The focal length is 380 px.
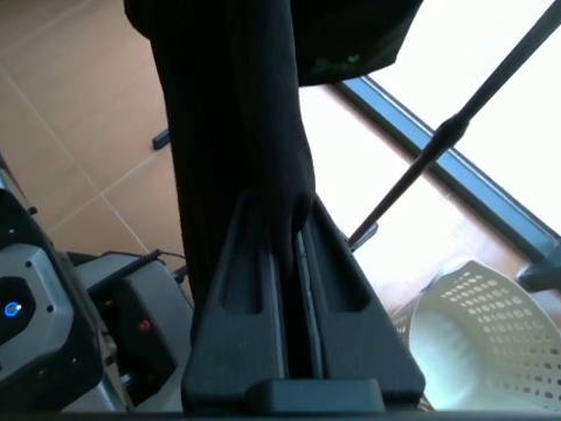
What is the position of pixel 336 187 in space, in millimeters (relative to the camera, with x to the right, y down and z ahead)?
(184, -76, 1312)

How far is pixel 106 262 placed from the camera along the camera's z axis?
0.930m

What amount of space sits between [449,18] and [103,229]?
1301 millimetres

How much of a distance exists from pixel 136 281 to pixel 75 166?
0.574 meters

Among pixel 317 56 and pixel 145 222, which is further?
pixel 145 222

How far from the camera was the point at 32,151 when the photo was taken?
4.067 feet

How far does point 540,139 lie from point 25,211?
1.425 metres

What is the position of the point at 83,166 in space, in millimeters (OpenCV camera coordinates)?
(-677, -150, 1241)

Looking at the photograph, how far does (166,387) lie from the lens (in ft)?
2.812

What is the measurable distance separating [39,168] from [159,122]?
44.0cm

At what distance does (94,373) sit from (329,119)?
1.192 m

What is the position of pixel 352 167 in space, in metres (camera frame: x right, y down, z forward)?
(0.243, -0.146, 1.338)

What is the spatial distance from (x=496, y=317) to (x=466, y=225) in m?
0.364

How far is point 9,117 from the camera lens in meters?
1.272

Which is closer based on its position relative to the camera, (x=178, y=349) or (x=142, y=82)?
(x=178, y=349)

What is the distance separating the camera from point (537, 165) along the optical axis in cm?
131.4

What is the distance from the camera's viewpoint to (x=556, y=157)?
1.252 meters

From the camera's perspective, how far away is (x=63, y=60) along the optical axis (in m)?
1.373

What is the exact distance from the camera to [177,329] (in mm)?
909

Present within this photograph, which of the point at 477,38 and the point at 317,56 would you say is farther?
the point at 477,38

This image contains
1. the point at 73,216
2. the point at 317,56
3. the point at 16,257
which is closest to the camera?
the point at 16,257

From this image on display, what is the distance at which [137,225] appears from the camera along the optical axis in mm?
1197

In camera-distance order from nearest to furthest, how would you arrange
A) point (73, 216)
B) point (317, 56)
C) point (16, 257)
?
point (16, 257) < point (317, 56) < point (73, 216)
